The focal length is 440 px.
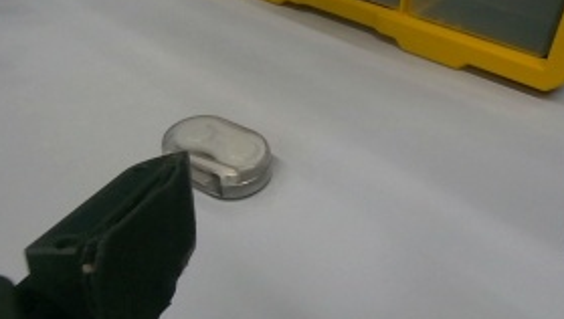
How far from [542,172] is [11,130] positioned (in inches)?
12.86

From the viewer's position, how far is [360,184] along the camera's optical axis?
242mm

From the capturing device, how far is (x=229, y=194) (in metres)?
0.23

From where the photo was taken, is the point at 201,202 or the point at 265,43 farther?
the point at 265,43

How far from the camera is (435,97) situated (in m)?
0.30

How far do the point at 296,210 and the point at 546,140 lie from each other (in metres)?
0.17

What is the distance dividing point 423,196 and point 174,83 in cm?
19.8

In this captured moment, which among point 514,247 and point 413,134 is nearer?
point 514,247

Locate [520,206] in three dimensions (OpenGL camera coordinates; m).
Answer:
(0.128, -0.026, -0.222)

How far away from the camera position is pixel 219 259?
8.37 inches

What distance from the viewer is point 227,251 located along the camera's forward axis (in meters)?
0.21

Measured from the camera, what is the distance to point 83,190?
252mm

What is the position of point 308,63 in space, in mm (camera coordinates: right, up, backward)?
(21, 76, -345)

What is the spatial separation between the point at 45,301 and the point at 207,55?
1.034 feet

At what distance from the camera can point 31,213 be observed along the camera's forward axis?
0.795ft

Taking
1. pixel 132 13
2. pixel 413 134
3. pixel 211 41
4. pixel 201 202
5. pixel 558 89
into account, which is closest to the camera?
pixel 201 202

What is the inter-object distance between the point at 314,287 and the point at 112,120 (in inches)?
7.18

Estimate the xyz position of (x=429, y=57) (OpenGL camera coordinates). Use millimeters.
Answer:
(118, 82, -337)

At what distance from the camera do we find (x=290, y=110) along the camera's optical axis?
30.0 centimetres

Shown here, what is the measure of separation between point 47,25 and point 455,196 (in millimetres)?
380

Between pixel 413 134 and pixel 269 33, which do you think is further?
pixel 269 33

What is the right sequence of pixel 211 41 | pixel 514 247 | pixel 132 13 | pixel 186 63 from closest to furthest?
pixel 514 247
pixel 186 63
pixel 211 41
pixel 132 13

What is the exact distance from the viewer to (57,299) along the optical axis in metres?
0.07
